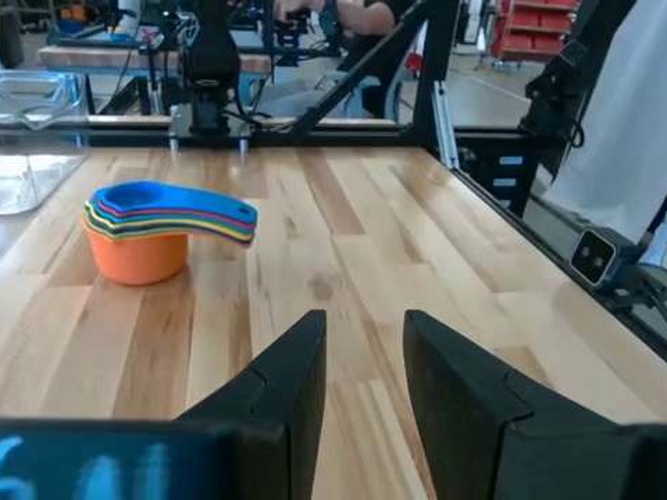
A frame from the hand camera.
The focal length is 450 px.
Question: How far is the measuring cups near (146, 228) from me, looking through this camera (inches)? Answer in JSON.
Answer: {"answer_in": 14.0}

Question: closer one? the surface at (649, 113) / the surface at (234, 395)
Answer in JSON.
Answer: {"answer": "surface at (234, 395)"}

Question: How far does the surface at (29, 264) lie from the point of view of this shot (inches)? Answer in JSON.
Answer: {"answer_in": 16.1}

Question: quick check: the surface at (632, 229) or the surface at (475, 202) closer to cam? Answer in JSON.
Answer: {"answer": "surface at (475, 202)"}

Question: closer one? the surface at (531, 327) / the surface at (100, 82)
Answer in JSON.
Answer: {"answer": "surface at (531, 327)"}

